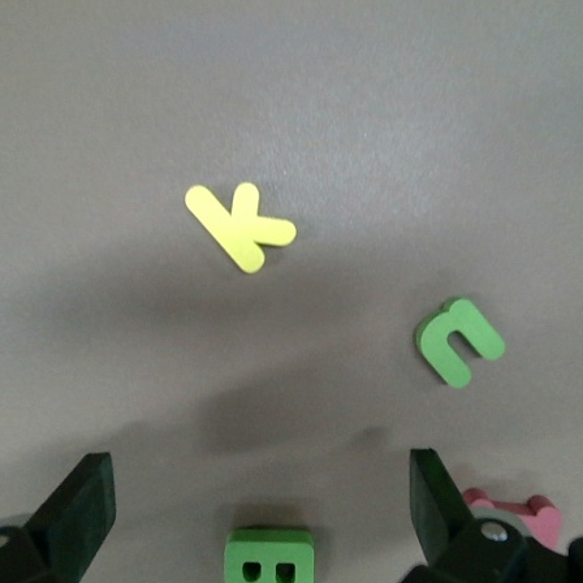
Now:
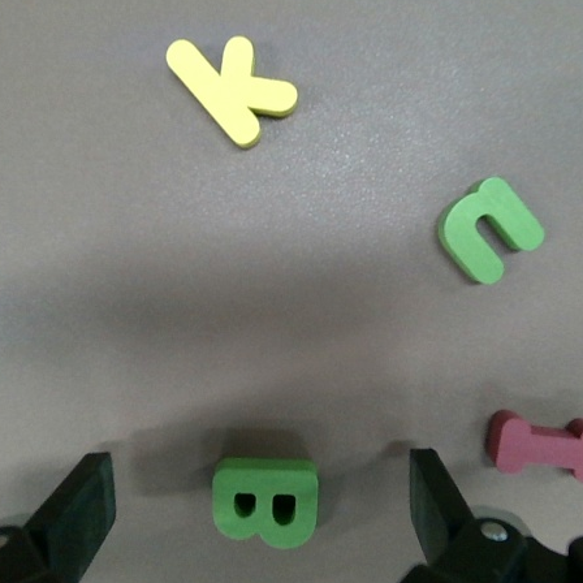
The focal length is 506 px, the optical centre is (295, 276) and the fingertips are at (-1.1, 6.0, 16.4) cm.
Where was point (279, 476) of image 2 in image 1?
[280, 548]
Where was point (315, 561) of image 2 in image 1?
out of view
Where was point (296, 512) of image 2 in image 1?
[295, 577]
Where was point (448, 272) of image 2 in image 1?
[424, 374]
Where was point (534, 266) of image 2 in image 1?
[496, 371]
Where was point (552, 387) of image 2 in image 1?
[514, 469]
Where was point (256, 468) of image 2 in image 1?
[261, 541]
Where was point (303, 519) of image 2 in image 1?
[302, 582]
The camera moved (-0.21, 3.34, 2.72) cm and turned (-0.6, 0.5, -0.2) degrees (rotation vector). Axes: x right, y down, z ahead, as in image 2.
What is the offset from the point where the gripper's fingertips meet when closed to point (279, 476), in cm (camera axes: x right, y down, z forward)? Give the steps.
Match in image 1: (280, 548)
Lens distortion: small
Corrected for the turn = (280, 548) rotated by (0.6, -0.5, 0.2) degrees = (275, 541)
Shift in y = 541 - 476 = 65 px
Pixels from centre = 541 - 276 = 265 px
Depth = (focal length * move down - pixels from centre * move ahead) / shift = (506 * 3.34 - 265 * 2.72) / 65 = (1690.04 - 720.8) / 65 = 969.24 / 65 = 14.9 cm
Right of the camera = (x - centre x) * depth / focal length = (279 - 295) * 14.9 / 506 = -0.5 cm
Down from the camera = (y - centre y) * depth / focal length = (476 - 276) * 14.9 / 506 = 5.9 cm
Offset = (right, down, depth) - fingertips = (-0.5, 5.9, 14.9) - (-1.1, 6.0, 16.4) = (0.6, -0.1, -1.5) cm
Between the fingers? yes
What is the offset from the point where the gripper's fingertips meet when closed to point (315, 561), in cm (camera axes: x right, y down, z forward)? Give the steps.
Match in image 1: out of view, so can't triangulate
Estimated depth: about 15.5 cm
Right of the camera = (x - centre x) * depth / focal length = (315 - 295) * 15.5 / 506 = 0.6 cm
Down from the camera = (y - centre y) * depth / focal length = (561 - 276) * 15.5 / 506 = 8.7 cm
Offset = (right, down, depth) - fingertips = (0.6, 8.7, 15.5) - (-1.1, 6.0, 16.4) = (1.7, 2.7, -0.9) cm
Between the fingers? no
